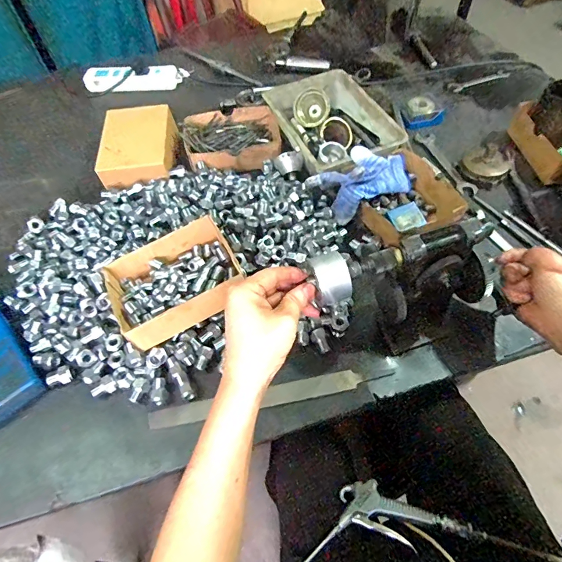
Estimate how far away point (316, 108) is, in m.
0.667
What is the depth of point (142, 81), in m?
0.842
